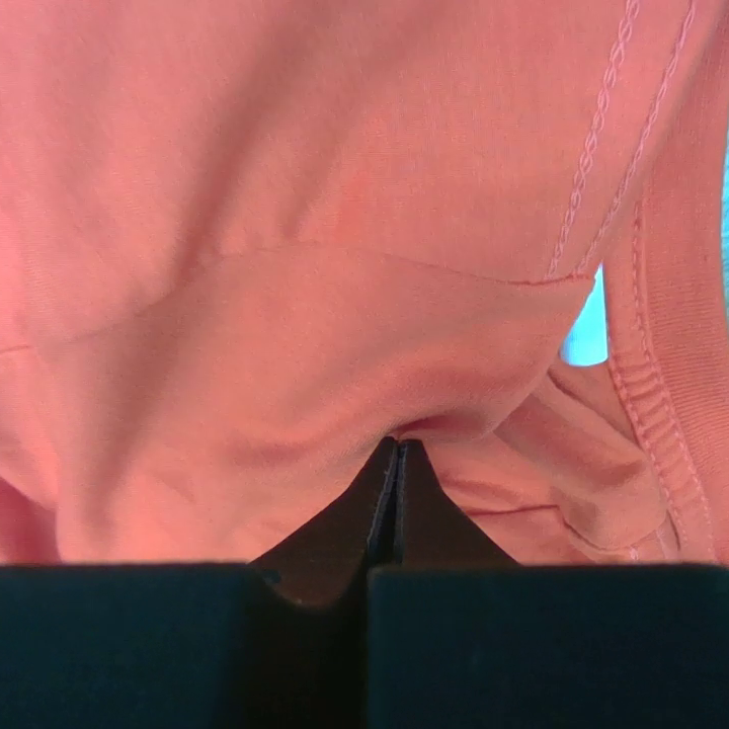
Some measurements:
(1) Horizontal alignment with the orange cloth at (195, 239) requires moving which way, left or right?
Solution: left
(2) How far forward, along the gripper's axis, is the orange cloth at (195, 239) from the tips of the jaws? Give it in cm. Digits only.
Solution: 3.3
